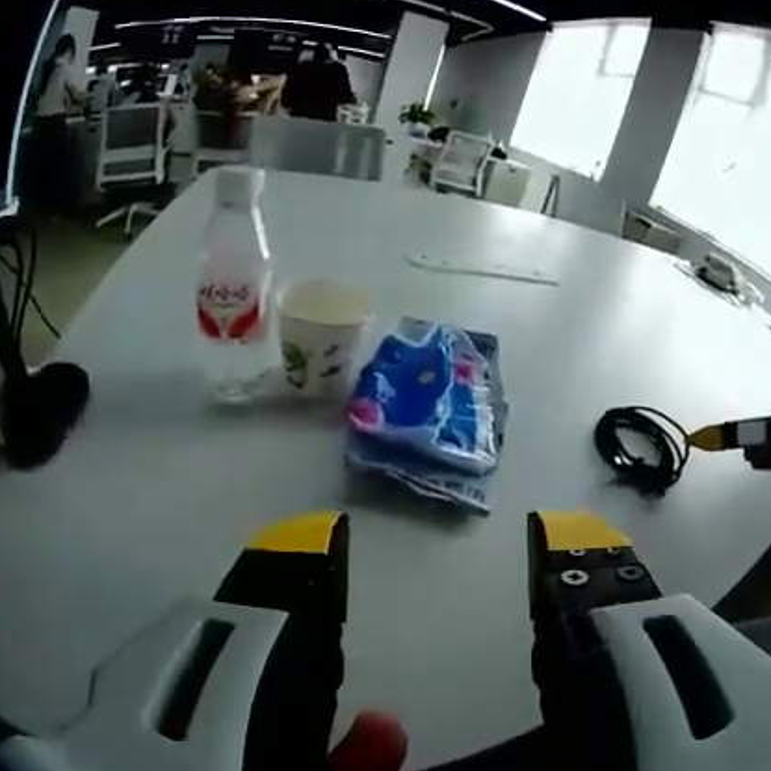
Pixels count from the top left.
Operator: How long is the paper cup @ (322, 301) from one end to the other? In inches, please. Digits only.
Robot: 3.6
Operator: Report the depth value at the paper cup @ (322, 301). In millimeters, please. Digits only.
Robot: 298
